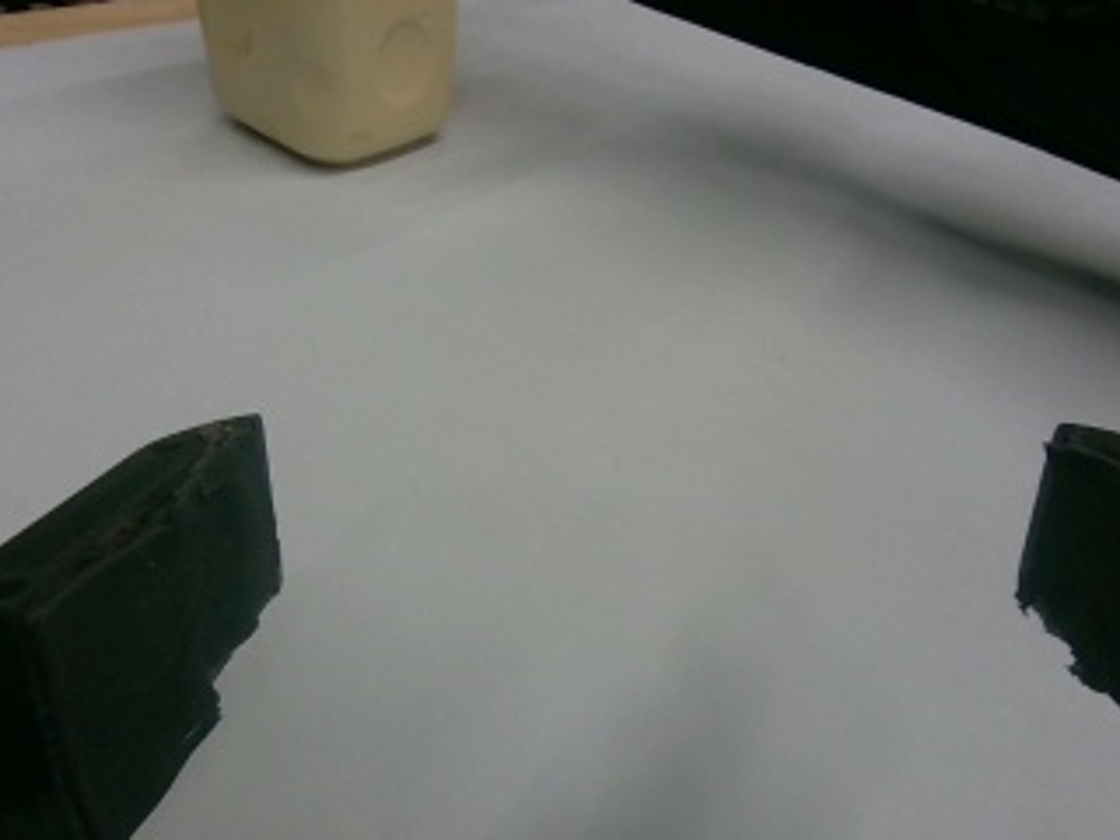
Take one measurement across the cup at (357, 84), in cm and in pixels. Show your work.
True size ≈ 9.6 cm
Edge pixels: (215, 84), (449, 84)
Size in pixels = 449 − 215 = 234 px
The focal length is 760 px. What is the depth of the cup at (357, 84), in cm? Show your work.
Depth = focal length × true size ÷ size in pixels = 760 × 9.6 ÷ 234 = 31.2 cm
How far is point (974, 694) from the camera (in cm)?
18.5
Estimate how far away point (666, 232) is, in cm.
32.7
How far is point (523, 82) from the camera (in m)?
0.427
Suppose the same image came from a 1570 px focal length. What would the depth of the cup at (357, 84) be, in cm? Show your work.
Depth = focal length × true size ÷ size in pixels = 1570 × 9.6 ÷ 234 = 64.4 cm
